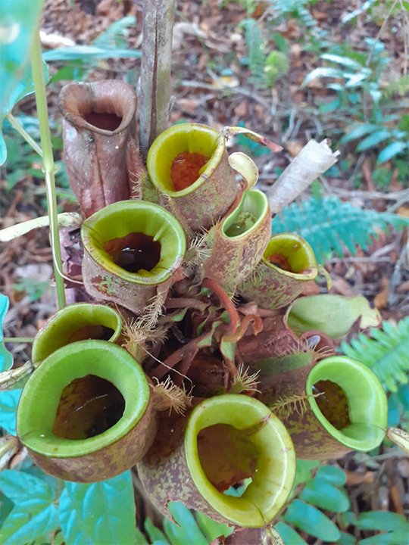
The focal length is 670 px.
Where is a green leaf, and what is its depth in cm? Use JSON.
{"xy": [331, 314], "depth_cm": 39.6}
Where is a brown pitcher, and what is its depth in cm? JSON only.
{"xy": [100, 141], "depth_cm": 31.8}
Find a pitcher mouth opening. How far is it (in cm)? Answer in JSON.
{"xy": [239, 458], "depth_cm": 32.4}
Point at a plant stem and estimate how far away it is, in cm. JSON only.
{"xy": [47, 164], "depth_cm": 28.8}
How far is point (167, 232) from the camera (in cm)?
30.0
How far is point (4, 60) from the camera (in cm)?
15.8
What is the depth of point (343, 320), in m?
0.398
